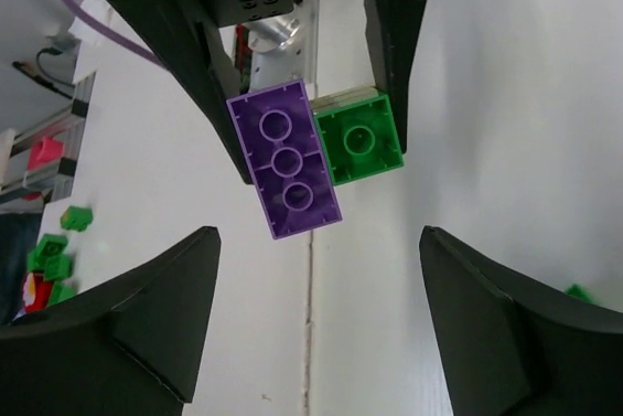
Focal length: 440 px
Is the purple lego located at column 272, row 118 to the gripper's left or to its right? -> left
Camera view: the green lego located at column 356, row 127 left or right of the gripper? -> right
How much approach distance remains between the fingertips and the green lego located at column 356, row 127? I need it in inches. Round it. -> 2 inches
